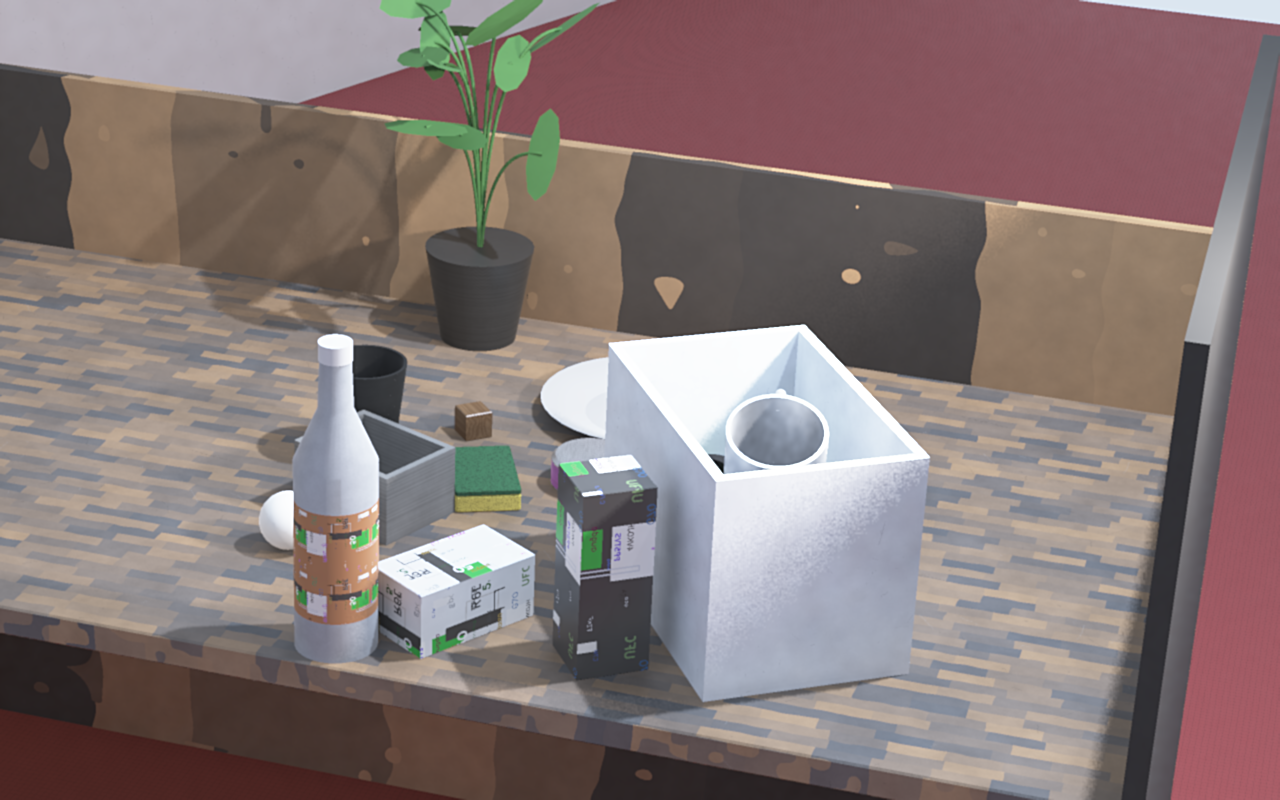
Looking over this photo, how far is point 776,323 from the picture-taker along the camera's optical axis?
315.2 cm

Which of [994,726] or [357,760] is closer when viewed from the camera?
[994,726]

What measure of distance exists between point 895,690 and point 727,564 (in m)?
0.213

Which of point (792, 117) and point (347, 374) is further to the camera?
point (792, 117)

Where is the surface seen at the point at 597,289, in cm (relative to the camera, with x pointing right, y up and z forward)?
(-4.9, 12.8, 319.6)

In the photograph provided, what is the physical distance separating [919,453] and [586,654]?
0.348 metres

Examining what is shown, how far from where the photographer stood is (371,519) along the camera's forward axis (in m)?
2.460

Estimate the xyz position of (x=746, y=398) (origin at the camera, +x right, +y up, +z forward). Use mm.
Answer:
(104, 1, 2694)

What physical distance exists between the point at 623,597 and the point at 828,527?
19.5 cm

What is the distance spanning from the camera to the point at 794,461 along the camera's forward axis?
2.516 meters

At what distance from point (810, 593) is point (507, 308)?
78.5cm

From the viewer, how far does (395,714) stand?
11.524 ft

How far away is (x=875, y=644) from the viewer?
2.501 metres

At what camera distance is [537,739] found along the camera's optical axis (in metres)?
3.468

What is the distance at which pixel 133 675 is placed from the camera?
360.1 cm

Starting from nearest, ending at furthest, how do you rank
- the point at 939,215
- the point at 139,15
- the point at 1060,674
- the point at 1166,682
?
the point at 1166,682 < the point at 1060,674 < the point at 939,215 < the point at 139,15

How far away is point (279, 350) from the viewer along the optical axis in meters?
3.121
